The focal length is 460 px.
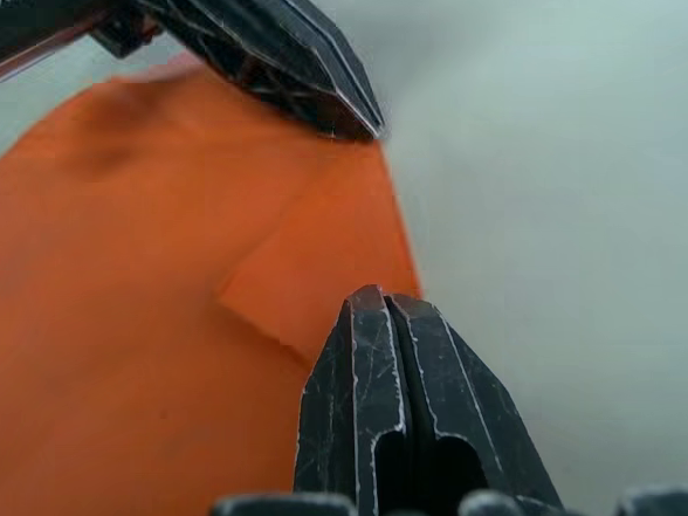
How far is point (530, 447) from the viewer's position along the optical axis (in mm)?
60

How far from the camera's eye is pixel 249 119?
142 mm

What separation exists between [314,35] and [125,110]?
7.8 centimetres

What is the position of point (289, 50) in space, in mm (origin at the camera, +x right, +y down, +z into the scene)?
(-14, -53, 117)

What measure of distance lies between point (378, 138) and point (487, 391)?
3.27 inches

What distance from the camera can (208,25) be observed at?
0.388 feet

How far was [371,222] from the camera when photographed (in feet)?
0.38

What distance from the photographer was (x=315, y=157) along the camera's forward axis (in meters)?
0.13

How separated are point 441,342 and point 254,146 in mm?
90

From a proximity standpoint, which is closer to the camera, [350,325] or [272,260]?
[350,325]

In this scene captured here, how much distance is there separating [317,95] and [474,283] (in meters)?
0.07

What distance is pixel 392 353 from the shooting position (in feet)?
0.23

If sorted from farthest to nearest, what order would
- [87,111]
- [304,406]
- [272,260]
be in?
1. [87,111]
2. [272,260]
3. [304,406]

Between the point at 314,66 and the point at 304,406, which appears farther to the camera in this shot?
the point at 314,66

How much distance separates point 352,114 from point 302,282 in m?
0.05

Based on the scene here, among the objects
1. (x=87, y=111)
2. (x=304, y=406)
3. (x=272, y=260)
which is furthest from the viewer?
(x=87, y=111)

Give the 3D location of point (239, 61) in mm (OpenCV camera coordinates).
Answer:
(-30, -55, 128)

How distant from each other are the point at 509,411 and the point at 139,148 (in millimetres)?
134

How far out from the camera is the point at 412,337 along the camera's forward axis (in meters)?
0.07

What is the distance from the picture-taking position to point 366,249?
111 millimetres

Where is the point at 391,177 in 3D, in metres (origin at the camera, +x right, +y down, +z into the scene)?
(0.013, -0.022, 0.122)

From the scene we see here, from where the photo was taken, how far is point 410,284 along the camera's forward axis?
106 millimetres

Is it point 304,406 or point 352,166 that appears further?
point 352,166
